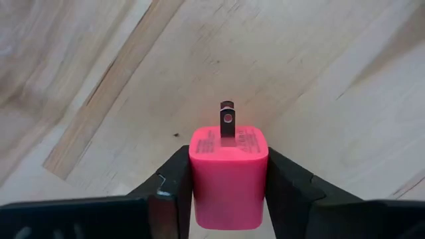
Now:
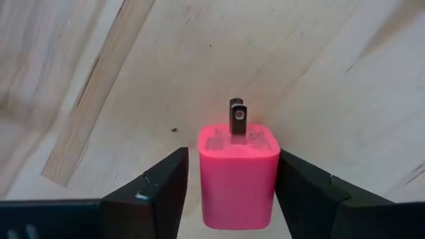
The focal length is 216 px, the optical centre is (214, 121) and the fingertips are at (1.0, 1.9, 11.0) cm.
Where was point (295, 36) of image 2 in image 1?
[295, 62]
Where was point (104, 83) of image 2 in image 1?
[116, 84]
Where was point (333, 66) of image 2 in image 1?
[326, 92]
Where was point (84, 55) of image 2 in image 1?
[101, 57]
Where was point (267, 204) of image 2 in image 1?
[258, 205]
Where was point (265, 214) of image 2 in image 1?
[256, 216]
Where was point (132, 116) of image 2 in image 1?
[138, 118]
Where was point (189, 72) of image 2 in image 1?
[196, 83]
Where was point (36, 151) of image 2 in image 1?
[41, 142]
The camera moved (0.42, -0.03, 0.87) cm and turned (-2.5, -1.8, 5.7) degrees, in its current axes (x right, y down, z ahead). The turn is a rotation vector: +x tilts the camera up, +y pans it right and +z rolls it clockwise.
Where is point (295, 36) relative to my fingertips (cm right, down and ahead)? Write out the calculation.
In image 1: (295, 62)
Lens distortion: small
Corrected for the turn = (295, 62) rotated by (2.5, 1.8, -5.7) degrees = (297, 43)
Disparity in y = 43 - 36 = 7 px, too small to triangulate
Estimated depth ~ 9.9 cm
Right of the camera = (x - centre x) * depth / focal length = (295 - 214) * 9.9 / 216 = 3.7 cm
Down from the camera = (y - centre y) * depth / focal length = (36 - 121) * 9.9 / 216 = -3.9 cm
From the fingertips = (right, down, depth) - fingertips = (3.7, -3.9, 9.9) - (1.0, 1.9, 11.0) = (2.7, -5.8, -1.1) cm
Would closing now pinch that exact spot? no
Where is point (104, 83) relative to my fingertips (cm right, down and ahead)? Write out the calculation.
In image 1: (116, 84)
Lens distortion: small
Corrected for the turn = (116, 84) rotated by (2.5, 1.8, -5.7) degrees = (120, 84)
Disparity in x = 120 - 104 = 16 px
Pixels from centre = 120 - 214 = -94 px
Depth = (focal length * move right - pixels from centre * move ahead) / disparity = (216 * 0.42 - (-94) * 0.87) / 16 = (90.72 - (-81.78)) / 16 = 172.5 / 16 = 10.8 cm
Right of the camera = (x - centre x) * depth / focal length = (104 - 214) * 10.8 / 216 = -5.5 cm
Down from the camera = (y - centre y) * depth / focal length = (83 - 121) * 10.8 / 216 = -1.9 cm
From the fingertips = (right, down, depth) - fingertips = (-5.5, -1.9, 10.8) - (1.0, 1.9, 11.0) = (-6.5, -3.8, -0.2) cm
Would closing now pinch that exact spot? no
